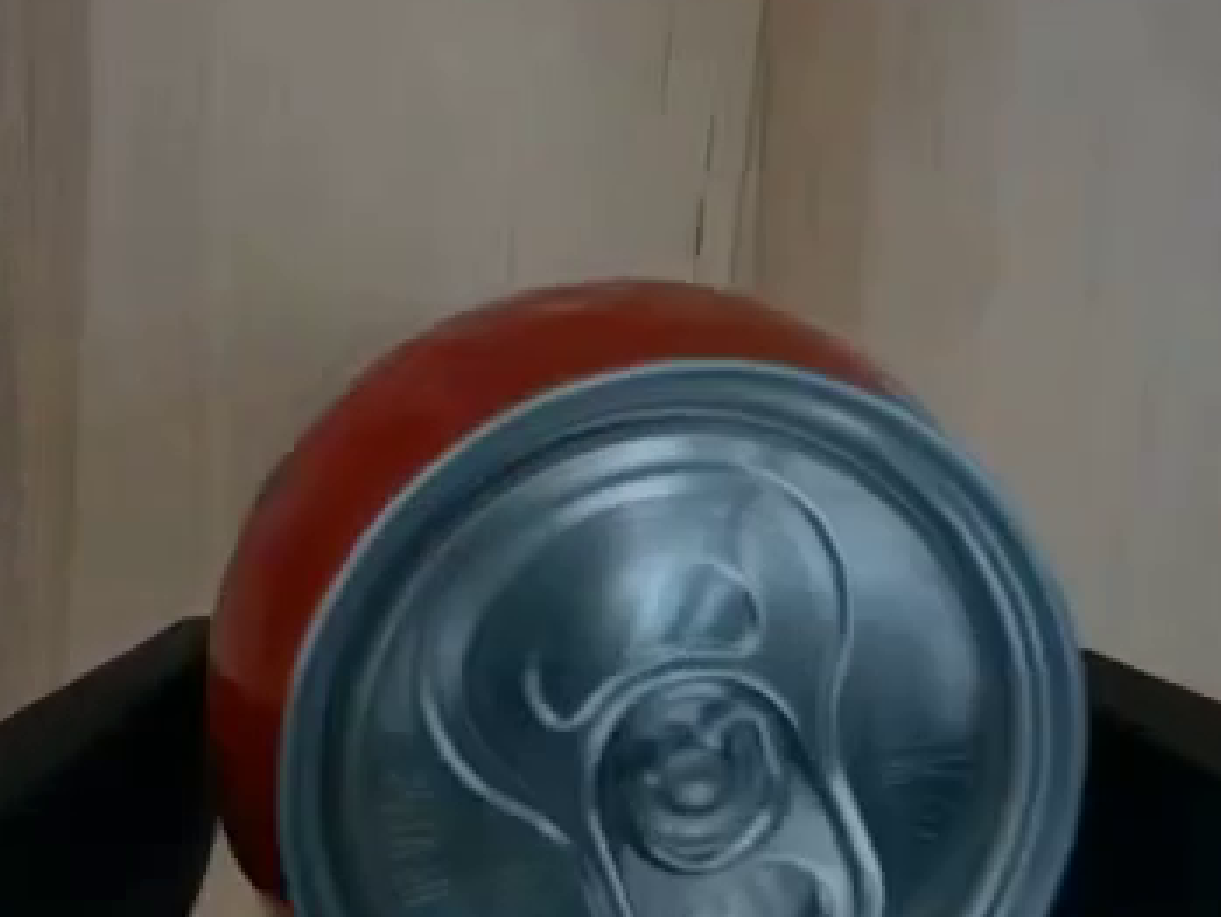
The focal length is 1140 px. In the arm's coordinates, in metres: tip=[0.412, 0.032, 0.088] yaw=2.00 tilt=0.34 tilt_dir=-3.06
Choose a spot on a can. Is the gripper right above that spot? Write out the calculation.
Can: at (652, 673)
Going straight down, the gripper lands at: (574, 674)
Offset right in the picture ≈ -0.003 m
Offset up in the picture ≈ 0.008 m
Picture right, in the arm's axes = (cos(yaw), sin(yaw)) = (cos(2.00), sin(2.00)) = (-0.416, 0.909)
Picture up, in the arm's axes = (-sin(yaw), cos(yaw)) = (-0.909, -0.416)
Move = offset right × picture right + offset up × picture up = -0.003 × (-0.416, 0.909) + 0.008 × (-0.909, -0.416) = (-0.006, -0.006) m
Goal = tip + move = (0.412, 0.032) + (-0.006, -0.006) = (0.406, 0.026) m
Length of the move = √((-0.006)² + (-0.006)²) = 0.008 m
Lined up (within 0.02 m)? 0.008 < 0.02, so yes
